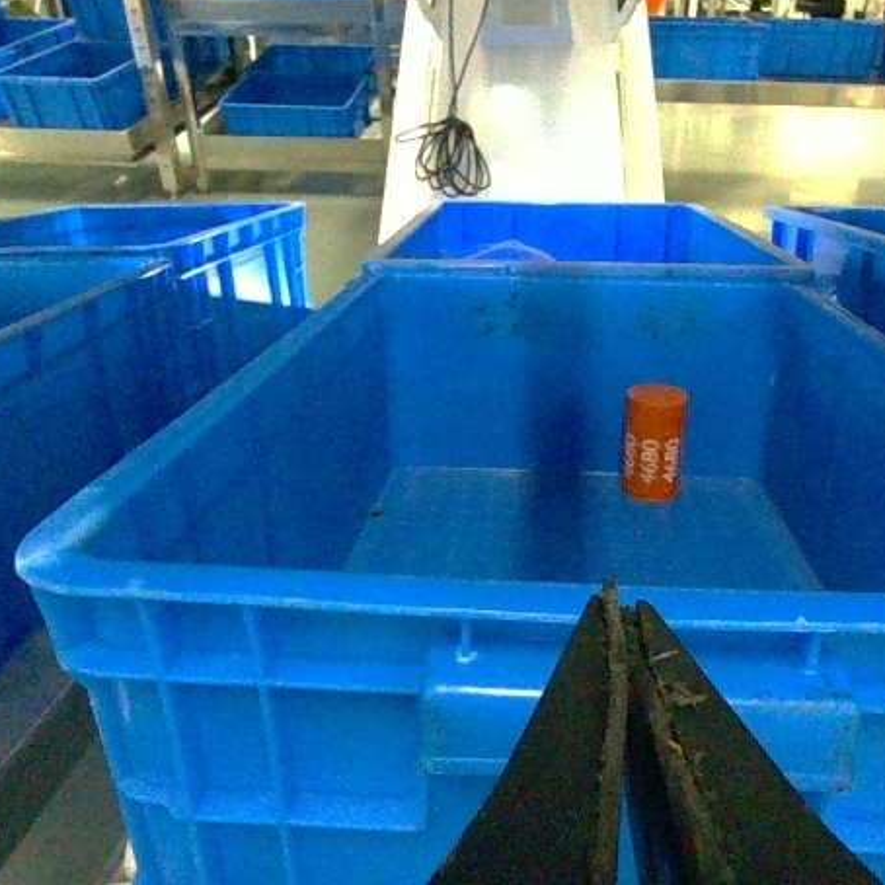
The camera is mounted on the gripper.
the orange cap grip opening (inches):
1.6
approx. length of the orange cap (inches):
3.3
camera depth of the orange cap (inches):
21.9
